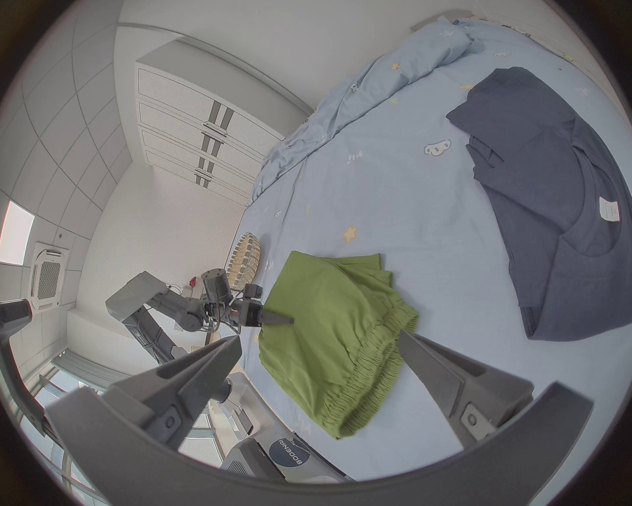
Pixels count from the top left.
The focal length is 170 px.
[request] How far does pixel [218, 178] lie from the point of view of this shot?
[reply] Roughly 72.1 inches.
[request] Could you estimate how far pixel [409, 117] is from the camera?
[reply] Roughly 12.0 inches.
[request] How far into the scene is pixel [382, 244], counting from the camera?
[reply] Roughly 10.7 inches.
[request] Between pixel [188, 245] and pixel [382, 244], what's the distance?
[reply] Roughly 120.2 inches.
[request] Is pixel [188, 245] farther from the camera than pixel [292, 171], or is it the other way around?
[reply] Pixel [188, 245].
[request] Farther one, pixel [428, 178] or pixel [389, 166]?
[reply] Pixel [389, 166].
[request] What's the as-the-crow-flies distance from pixel [292, 171] to pixel [218, 178]?
[reply] Roughly 63.1 inches.
